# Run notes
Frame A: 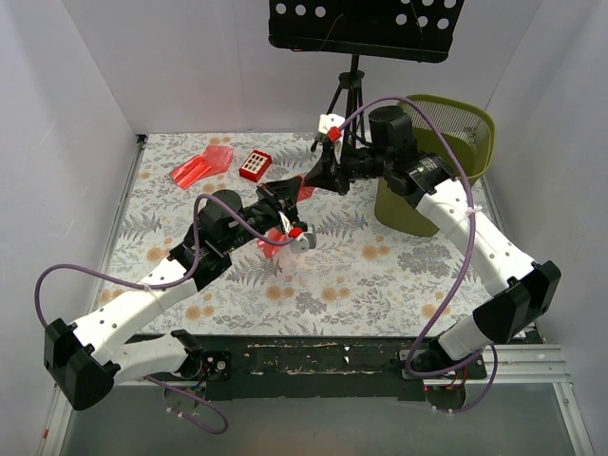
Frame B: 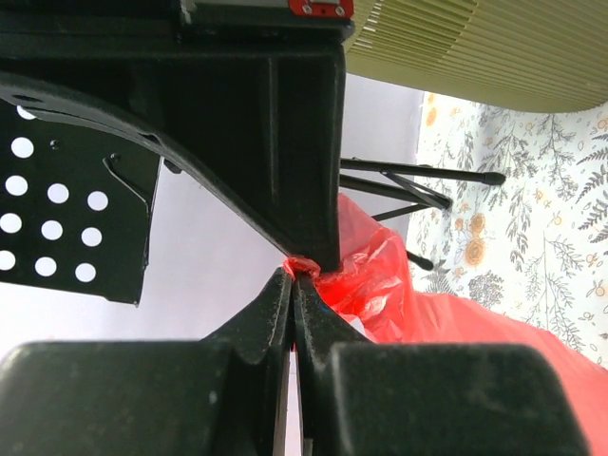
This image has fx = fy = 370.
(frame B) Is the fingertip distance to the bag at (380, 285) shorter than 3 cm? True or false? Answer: False.
